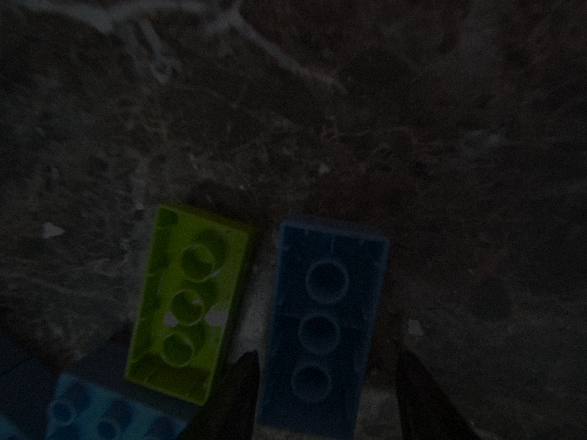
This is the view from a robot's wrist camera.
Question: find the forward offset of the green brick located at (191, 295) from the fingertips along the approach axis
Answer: ~12 millimetres.

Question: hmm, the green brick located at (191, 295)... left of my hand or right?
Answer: Left.

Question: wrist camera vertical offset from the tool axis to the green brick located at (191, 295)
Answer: 21 millimetres up.

